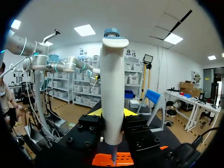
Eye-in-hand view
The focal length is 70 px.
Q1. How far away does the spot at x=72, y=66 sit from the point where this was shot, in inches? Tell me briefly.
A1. From the lens, the spot at x=72, y=66 is about 26.8 in away.

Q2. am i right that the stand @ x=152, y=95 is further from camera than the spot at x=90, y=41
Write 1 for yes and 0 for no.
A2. 0

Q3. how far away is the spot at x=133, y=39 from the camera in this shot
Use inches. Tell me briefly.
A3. The z-distance from the camera to the spot at x=133, y=39 is 94.4 in.

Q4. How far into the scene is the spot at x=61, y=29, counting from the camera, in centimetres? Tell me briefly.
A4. The camera is separated from the spot at x=61, y=29 by 153.6 cm.

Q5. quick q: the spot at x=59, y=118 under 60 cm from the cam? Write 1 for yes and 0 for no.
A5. 0

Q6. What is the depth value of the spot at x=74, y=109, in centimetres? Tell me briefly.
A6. Along the camera's viewing axis, the spot at x=74, y=109 is 207.7 cm out.

